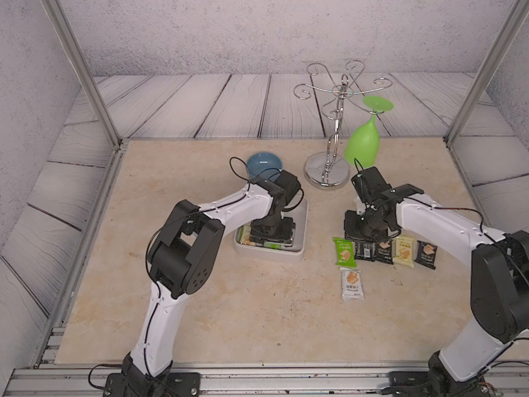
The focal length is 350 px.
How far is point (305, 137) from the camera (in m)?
1.276
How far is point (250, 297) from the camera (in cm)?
88.4
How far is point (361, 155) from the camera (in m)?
0.920
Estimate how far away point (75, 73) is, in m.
1.035
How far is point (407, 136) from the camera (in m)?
1.270
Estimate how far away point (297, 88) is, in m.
0.892
